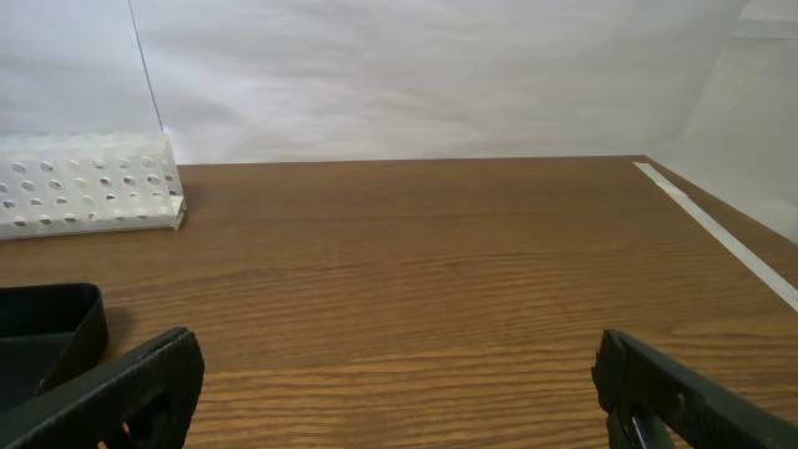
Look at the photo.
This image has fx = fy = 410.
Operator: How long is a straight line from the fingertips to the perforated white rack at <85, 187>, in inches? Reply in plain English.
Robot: Right now, the perforated white rack at <85, 187> is 17.6 in from the gripper tips.
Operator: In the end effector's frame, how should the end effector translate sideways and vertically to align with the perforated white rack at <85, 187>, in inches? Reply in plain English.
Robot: The sideways and vertical offset from the gripper's axis to the perforated white rack at <85, 187> is 12.6 in left and 3.3 in down.
